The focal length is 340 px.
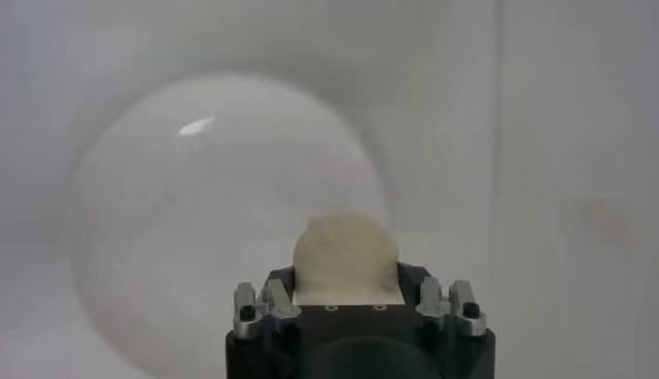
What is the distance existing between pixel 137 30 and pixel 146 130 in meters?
0.101

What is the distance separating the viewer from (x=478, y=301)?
1.606 ft

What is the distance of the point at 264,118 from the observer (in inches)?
13.98

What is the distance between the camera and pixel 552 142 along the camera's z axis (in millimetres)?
498

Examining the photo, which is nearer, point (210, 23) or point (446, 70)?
point (210, 23)

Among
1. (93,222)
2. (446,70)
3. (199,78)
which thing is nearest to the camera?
(93,222)

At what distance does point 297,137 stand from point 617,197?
1.620 ft

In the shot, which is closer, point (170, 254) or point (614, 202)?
point (170, 254)

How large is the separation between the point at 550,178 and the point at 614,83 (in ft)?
0.589

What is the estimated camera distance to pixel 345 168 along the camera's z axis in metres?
0.384

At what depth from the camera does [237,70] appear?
0.359m

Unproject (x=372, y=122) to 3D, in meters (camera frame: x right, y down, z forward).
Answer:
(0.049, -0.090, 0.416)

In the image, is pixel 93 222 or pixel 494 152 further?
pixel 494 152

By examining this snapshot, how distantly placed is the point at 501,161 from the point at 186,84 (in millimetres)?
420

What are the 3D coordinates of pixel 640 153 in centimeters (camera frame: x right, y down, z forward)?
(46.3, -6.3, 50.4)

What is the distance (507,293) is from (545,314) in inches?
2.49

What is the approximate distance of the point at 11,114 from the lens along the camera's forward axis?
0.960ft

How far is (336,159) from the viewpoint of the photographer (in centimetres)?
38.2

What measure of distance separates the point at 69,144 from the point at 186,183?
0.348 ft

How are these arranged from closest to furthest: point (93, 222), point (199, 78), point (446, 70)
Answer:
point (93, 222)
point (199, 78)
point (446, 70)

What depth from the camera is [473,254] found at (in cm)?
48.0

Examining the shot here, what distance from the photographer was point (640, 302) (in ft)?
1.577

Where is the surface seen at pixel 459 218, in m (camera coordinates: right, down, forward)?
(0.176, 0.032, 0.467)
